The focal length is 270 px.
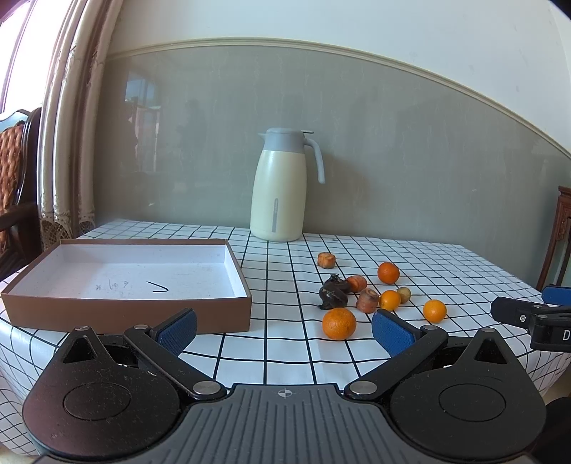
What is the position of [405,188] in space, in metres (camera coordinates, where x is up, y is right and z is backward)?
(0.183, 0.373, -0.759)

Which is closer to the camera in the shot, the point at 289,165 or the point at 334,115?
the point at 289,165

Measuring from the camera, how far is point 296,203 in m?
0.64

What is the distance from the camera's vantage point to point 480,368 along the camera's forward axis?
58mm

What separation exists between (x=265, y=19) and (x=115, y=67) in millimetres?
510

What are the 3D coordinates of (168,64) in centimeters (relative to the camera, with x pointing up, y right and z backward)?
(55.5, -35.6, -61.3)

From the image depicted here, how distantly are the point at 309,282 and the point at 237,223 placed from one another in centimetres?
37.9

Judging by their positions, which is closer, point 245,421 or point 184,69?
point 245,421

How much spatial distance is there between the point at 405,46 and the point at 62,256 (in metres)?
1.09

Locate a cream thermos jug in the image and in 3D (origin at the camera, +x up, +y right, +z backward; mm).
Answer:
[280, 186], at (142, -12, -611)

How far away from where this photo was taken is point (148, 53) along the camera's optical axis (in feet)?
1.94

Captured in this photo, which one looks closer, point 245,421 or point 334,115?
point 245,421

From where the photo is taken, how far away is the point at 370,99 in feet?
2.22

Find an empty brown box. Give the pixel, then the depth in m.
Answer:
[125, 277], 0.374 m

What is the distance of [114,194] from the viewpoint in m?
0.71

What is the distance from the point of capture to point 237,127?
0.69 m

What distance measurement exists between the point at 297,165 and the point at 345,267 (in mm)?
267

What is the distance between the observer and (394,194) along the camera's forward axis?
2.505 ft

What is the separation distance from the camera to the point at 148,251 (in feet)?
1.41
